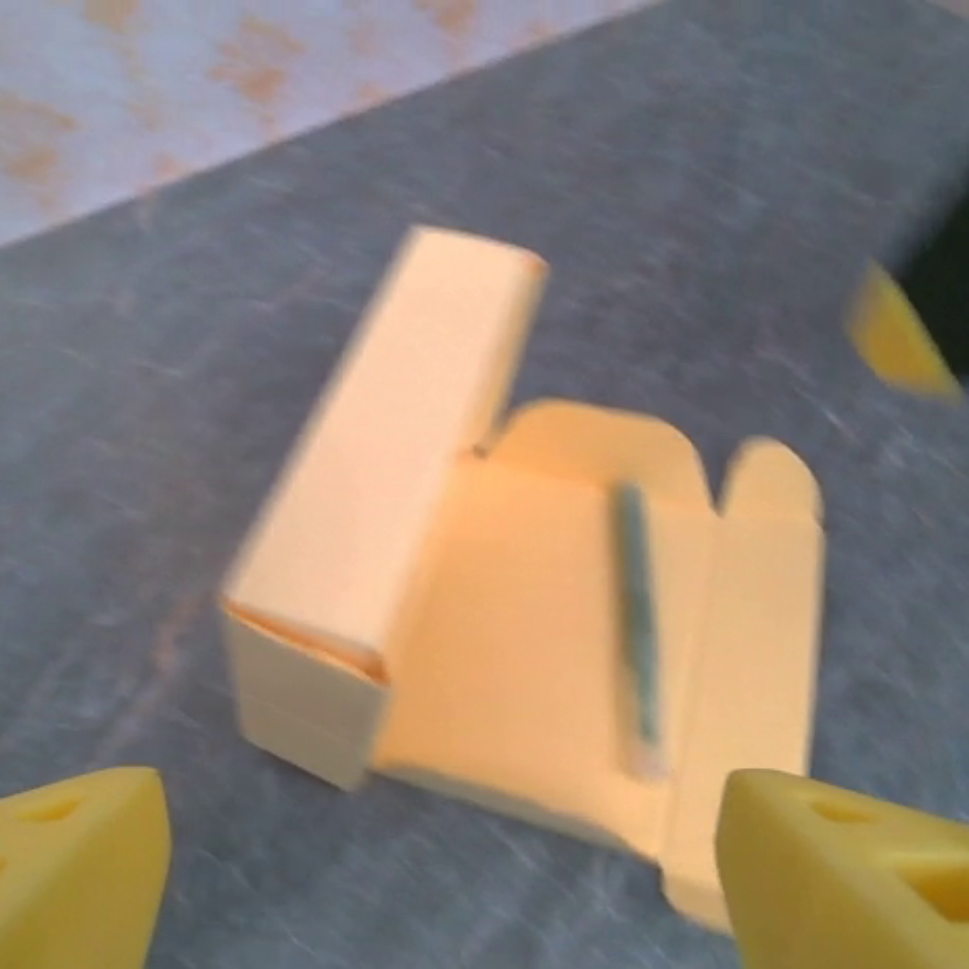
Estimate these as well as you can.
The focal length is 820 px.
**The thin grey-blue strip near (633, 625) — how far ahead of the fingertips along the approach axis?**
18.7 centimeters

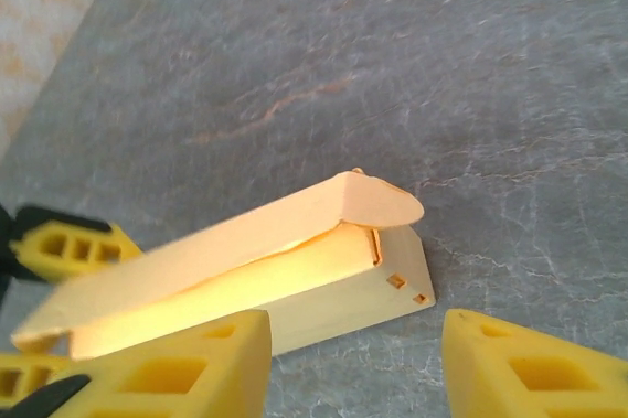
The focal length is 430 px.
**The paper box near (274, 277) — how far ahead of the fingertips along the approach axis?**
6.0 centimeters

